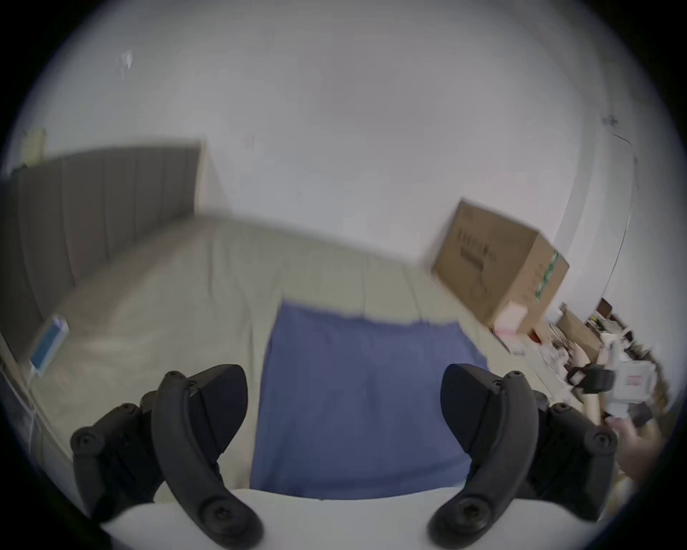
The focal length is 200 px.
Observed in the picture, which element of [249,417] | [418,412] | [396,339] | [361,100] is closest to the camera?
[249,417]

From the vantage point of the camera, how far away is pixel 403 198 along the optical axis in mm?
1063

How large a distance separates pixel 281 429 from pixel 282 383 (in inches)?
3.39

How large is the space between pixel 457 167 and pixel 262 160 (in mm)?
1098

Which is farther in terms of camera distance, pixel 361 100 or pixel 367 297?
pixel 361 100

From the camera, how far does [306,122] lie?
811mm

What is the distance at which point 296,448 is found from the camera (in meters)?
0.222

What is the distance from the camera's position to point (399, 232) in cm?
116.1

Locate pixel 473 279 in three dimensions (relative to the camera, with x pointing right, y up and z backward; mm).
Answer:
(673, -20, -925)

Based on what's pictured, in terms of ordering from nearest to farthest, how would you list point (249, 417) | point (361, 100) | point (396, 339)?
point (249, 417)
point (396, 339)
point (361, 100)

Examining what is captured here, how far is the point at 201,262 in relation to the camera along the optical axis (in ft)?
1.686

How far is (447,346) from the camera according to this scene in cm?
56.4

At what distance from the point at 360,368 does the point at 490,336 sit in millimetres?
689

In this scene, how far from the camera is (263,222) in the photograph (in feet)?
3.154

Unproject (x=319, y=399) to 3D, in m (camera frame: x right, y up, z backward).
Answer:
(-0.043, -0.215, -0.311)

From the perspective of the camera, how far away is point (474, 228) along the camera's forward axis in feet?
3.218

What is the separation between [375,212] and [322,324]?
800mm

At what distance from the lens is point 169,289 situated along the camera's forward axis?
37.6 cm

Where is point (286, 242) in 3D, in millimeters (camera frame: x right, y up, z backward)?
(-244, 139, -829)

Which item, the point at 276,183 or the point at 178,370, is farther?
the point at 276,183

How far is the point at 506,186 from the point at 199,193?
1.970 metres

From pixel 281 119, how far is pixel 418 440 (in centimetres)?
127.2

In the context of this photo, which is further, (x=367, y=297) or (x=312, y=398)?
(x=367, y=297)
